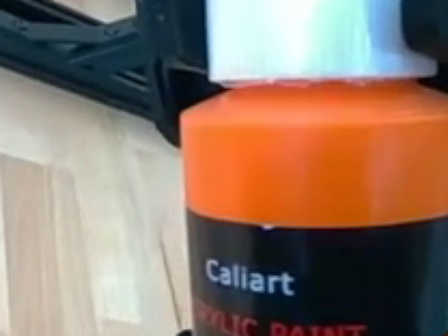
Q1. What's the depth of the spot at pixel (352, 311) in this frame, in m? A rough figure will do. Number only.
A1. 0.08

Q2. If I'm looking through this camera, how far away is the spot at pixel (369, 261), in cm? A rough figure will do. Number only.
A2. 8

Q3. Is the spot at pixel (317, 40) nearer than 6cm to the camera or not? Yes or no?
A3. No.

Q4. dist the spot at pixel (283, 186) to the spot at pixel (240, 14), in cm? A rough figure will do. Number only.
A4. 2

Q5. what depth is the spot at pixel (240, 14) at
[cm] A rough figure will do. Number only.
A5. 8

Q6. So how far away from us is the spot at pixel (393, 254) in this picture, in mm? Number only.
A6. 75

